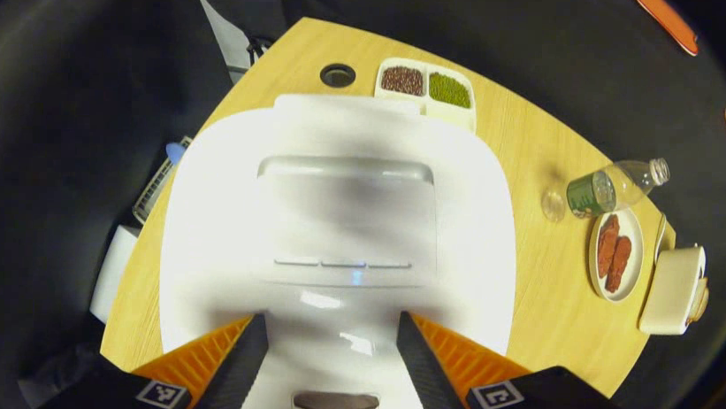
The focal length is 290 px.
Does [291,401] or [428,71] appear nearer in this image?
[291,401]

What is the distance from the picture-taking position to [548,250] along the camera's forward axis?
36.1 cm

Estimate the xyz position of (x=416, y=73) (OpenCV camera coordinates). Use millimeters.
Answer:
(95, -245, 420)

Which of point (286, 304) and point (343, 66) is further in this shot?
point (343, 66)

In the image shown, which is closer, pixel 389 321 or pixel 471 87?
pixel 389 321

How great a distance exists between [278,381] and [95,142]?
76.3 cm

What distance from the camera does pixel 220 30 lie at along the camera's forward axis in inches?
28.68

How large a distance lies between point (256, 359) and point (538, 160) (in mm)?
482

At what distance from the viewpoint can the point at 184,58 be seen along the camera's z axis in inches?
25.99

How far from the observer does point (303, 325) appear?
0.507 feet

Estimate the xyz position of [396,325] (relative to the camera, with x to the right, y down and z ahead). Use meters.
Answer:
(0.023, 0.085, 0.161)

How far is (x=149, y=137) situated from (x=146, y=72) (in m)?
0.28

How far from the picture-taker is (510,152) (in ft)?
1.31

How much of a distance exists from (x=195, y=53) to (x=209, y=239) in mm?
924

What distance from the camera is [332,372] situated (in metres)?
0.15

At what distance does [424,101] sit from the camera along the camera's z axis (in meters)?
0.40

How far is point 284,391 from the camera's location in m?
0.14
